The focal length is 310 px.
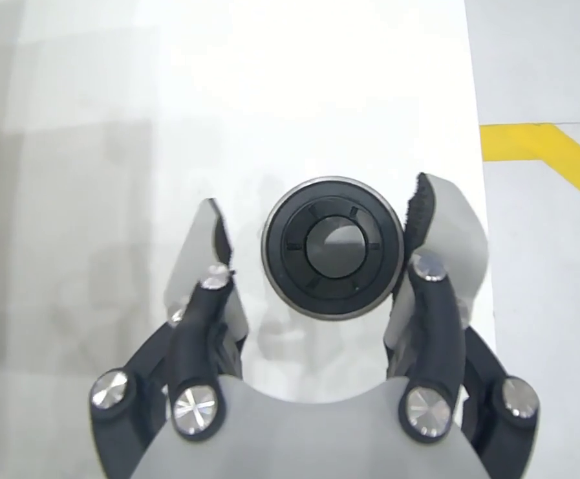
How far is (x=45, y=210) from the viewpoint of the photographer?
8.23 inches

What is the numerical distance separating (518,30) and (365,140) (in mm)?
923

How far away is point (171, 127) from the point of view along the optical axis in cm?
19.3

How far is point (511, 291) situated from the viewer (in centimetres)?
67.9

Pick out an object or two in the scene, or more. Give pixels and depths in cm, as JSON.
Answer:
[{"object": "tabletop", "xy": [310, 30], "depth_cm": 17.7}]

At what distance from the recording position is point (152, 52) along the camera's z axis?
19.7 cm

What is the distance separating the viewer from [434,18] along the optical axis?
0.529 ft

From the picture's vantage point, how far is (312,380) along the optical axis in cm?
17.6

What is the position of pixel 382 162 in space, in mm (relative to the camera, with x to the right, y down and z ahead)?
(51, -44, 168)

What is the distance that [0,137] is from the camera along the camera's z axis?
0.218 meters

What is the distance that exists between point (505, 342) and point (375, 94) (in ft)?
2.473

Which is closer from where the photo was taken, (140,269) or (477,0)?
(140,269)

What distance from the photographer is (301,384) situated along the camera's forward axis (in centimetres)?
17.7

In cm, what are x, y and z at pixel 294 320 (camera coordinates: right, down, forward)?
(0.2, 4.5, 17.8)

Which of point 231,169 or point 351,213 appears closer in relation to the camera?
point 351,213

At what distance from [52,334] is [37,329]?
0.039 ft

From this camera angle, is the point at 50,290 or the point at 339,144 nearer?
the point at 339,144

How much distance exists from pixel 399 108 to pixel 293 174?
0.242 ft
